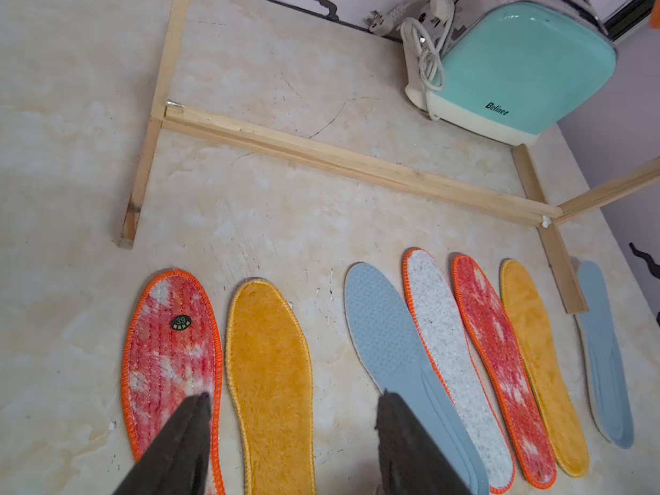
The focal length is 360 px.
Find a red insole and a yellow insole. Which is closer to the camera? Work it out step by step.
Red insole: at (485, 320), depth ≈ 44.6 cm
Yellow insole: at (267, 349), depth ≈ 33.1 cm
Compare the depths: 33.1 < 44.6
Closer: yellow insole
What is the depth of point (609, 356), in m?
0.51
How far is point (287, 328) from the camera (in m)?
0.35
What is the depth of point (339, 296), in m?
0.39
